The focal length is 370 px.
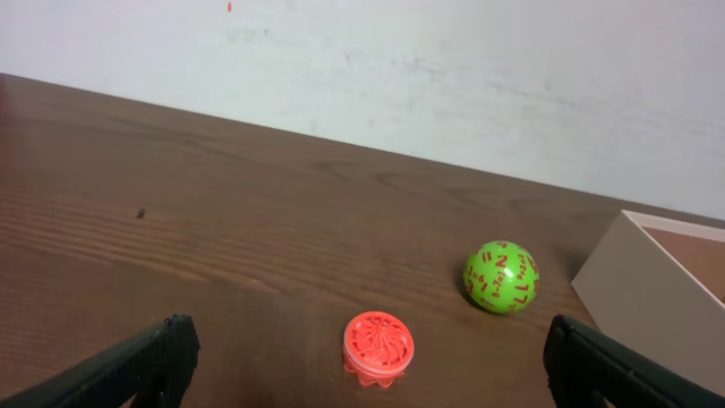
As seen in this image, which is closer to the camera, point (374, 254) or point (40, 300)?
point (40, 300)

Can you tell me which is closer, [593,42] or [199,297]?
[199,297]

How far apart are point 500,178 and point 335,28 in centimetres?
35.5

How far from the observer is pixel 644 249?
32.2cm

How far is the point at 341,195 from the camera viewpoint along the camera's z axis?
0.469 meters

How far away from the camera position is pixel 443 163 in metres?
0.619

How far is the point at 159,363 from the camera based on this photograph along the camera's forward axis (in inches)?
3.22

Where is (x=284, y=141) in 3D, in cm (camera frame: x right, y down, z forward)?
(-12.4, -9.8, 56.5)

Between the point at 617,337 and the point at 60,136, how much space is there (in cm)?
64.9

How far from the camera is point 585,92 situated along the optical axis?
548 mm

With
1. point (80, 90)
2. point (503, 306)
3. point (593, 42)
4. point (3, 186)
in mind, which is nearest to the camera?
point (503, 306)

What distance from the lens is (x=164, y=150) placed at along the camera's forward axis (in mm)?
469

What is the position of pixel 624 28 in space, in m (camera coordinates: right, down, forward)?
(0.356, -0.242, 0.501)

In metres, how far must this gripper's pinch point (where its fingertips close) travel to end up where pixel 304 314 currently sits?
0.219

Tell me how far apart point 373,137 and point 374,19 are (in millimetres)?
171

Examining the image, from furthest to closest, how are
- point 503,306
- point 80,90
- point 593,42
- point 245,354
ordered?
point 80,90
point 593,42
point 503,306
point 245,354

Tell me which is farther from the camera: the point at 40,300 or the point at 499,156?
the point at 499,156

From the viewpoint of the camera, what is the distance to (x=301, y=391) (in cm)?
24.8

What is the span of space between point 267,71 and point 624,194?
25.08 inches

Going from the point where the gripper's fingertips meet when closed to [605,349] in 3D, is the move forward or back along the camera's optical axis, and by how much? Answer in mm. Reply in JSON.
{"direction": "back", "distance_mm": 21}

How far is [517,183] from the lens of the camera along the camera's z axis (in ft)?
2.035

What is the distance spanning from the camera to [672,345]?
0.282 meters

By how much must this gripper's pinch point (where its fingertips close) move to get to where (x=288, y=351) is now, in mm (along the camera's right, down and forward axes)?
(-56, 74, 175)

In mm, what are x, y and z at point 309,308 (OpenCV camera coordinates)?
(-46, 87, 307)

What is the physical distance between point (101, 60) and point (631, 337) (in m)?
0.730

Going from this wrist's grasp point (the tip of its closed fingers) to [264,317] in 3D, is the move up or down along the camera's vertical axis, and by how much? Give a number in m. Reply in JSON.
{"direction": "down", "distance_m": 0.055}

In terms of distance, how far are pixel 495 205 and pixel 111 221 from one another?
18.51 inches
